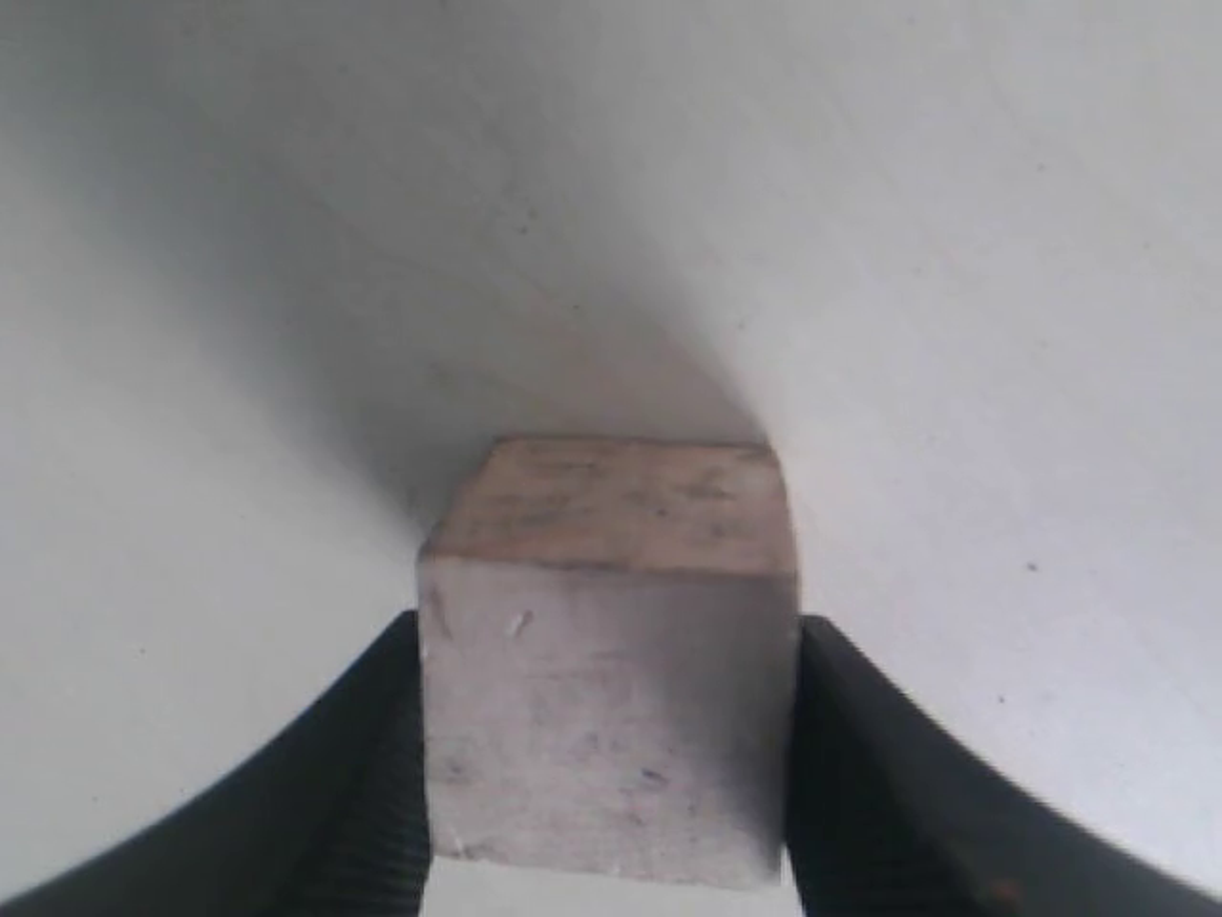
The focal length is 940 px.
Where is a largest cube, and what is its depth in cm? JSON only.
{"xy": [608, 581], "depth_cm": 9.4}
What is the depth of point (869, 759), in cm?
8.5
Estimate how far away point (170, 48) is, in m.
0.118
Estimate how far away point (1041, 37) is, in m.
0.105
